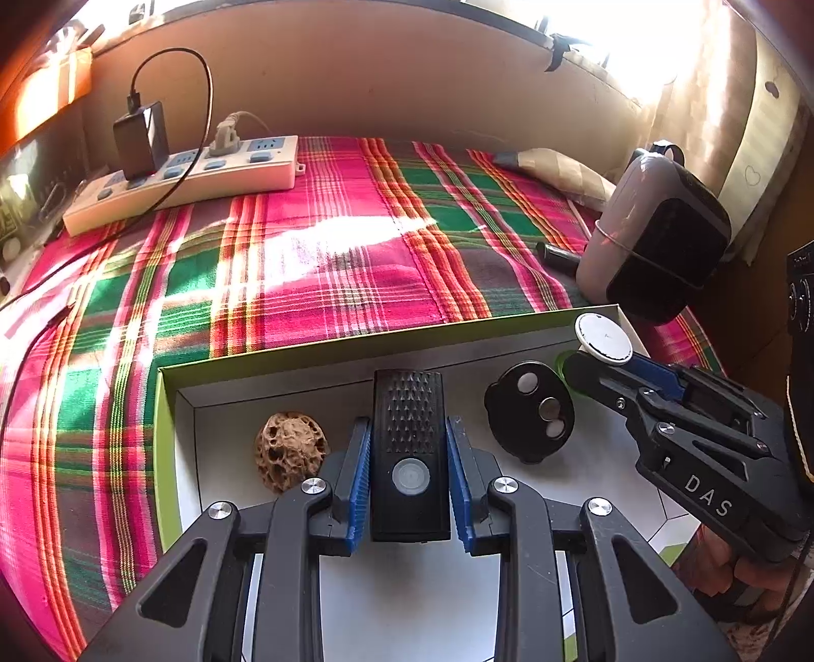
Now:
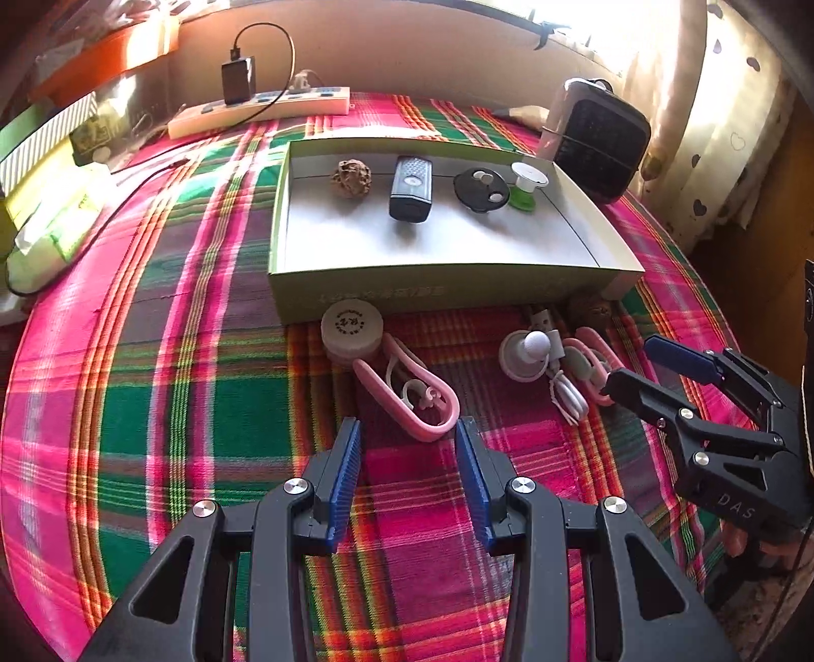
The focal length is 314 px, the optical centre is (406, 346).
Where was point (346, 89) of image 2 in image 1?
[292, 142]
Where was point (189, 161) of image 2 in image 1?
[72, 309]
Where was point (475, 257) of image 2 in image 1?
hidden
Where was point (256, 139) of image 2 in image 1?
[154, 262]
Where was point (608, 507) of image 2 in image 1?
on the gripper
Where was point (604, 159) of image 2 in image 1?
[673, 281]
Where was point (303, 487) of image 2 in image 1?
on the gripper
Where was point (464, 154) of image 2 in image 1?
[497, 333]
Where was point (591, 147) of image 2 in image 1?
[664, 268]
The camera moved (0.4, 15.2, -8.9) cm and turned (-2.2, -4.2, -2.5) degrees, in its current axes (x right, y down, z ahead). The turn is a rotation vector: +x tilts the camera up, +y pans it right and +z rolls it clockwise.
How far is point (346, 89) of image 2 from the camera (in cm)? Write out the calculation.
In image 1: (292, 142)
Lens distortion: too large to triangulate
Depth by eye ≈ 31.9 cm
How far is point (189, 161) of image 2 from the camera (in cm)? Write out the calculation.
In image 1: (72, 309)
Lens distortion: too large to triangulate
Depth by eye ≈ 22.7 cm
